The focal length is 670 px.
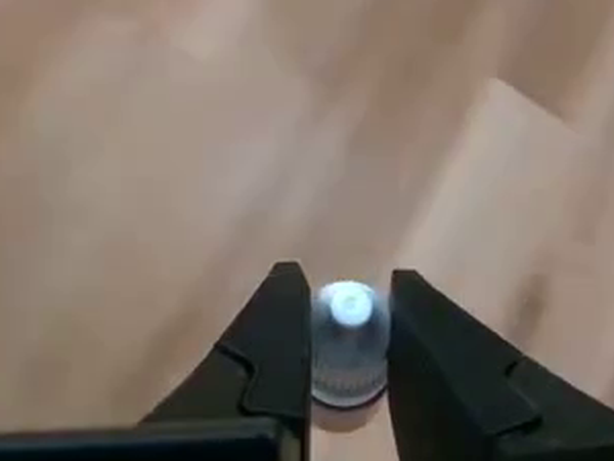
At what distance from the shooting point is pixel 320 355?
75 millimetres

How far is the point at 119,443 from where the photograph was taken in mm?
36

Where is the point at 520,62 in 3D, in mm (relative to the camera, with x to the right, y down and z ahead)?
(80, -63, 246)

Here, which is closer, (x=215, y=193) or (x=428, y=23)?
(x=215, y=193)

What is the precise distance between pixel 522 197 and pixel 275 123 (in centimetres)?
9.4

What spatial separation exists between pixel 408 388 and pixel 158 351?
0.447 feet

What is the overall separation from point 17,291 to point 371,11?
151 mm

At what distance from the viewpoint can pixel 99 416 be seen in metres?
0.203

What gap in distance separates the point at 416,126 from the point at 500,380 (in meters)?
0.173

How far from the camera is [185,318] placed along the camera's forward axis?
0.211 m

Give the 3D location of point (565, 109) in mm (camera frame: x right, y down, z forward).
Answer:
(98, -46, 248)

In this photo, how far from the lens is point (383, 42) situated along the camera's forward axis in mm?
234

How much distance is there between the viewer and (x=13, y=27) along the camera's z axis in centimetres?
20.7

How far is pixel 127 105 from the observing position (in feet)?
0.698

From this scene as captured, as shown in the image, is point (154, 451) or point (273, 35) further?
point (273, 35)

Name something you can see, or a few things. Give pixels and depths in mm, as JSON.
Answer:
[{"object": "wooden table", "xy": [58, 123], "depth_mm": 207}, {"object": "small food coloring bottle", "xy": [346, 347], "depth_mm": 95}]

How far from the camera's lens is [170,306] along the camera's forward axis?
8.28 inches

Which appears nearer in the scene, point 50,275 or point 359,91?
point 50,275
